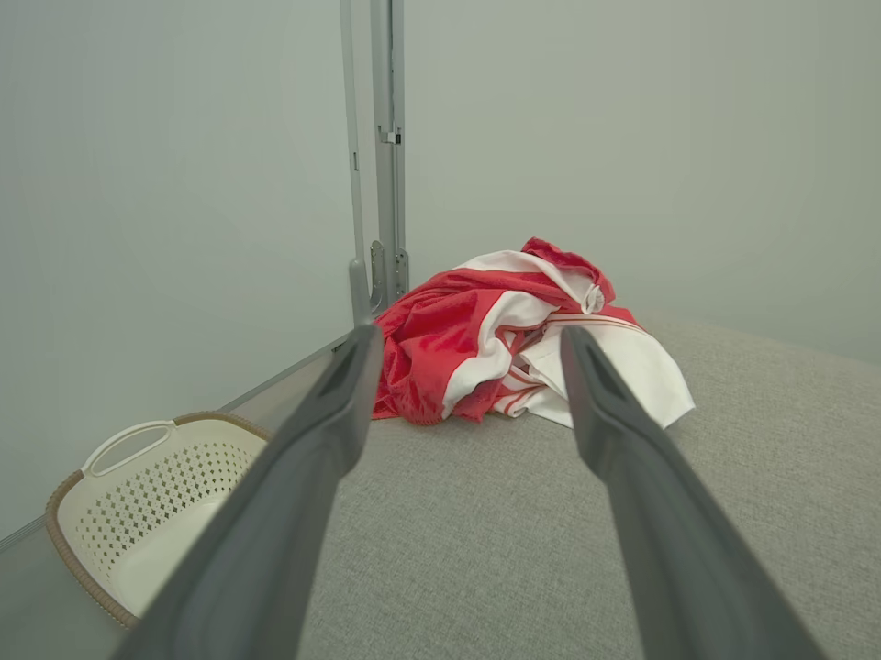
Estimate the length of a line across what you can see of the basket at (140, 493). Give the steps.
Physical size ≈ 23.8 cm
Edges: (78, 580), (200, 412)
Size in the image = √((200 - 78)² + (580 - 412)²) = 208 px
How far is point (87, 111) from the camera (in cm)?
48.0
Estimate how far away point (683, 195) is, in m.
0.724
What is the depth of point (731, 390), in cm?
37.0
